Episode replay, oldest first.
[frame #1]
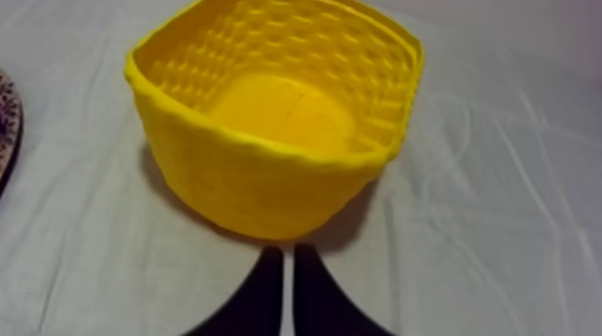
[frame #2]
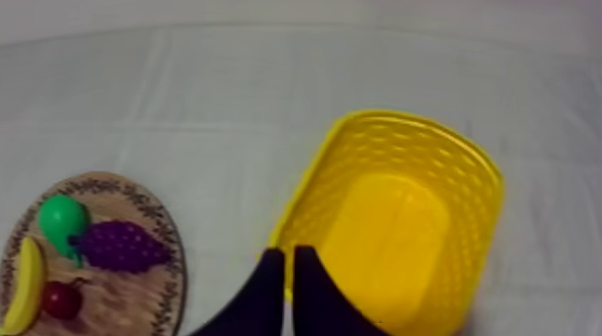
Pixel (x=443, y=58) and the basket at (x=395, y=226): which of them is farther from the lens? pixel (x=443, y=58)
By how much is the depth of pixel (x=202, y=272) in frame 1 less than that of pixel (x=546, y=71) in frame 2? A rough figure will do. 26 centimetres
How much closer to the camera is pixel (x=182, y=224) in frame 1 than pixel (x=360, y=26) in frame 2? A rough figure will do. 31 centimetres
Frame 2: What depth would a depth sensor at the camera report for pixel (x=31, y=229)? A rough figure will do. 51 centimetres
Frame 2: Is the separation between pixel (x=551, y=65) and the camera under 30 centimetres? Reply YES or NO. NO
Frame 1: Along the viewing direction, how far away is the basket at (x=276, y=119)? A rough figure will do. 38 centimetres
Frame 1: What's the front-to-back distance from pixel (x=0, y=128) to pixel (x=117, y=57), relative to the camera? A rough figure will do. 11 centimetres
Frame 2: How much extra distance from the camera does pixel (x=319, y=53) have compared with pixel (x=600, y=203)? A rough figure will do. 15 centimetres
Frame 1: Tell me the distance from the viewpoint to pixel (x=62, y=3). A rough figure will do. 47 centimetres
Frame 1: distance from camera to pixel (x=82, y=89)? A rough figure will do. 37 centimetres
